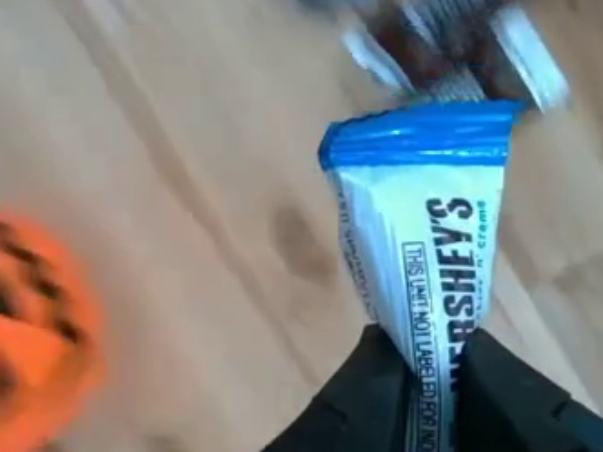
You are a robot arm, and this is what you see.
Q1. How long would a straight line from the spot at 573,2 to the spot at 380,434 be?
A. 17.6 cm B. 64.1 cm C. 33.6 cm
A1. A

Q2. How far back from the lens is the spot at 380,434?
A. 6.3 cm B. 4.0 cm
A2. A

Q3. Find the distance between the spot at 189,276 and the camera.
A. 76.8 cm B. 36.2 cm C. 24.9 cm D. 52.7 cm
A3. C

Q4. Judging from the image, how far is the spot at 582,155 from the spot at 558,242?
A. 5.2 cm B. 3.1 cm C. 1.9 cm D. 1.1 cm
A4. B

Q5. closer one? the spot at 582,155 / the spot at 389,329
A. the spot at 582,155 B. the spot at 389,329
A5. B

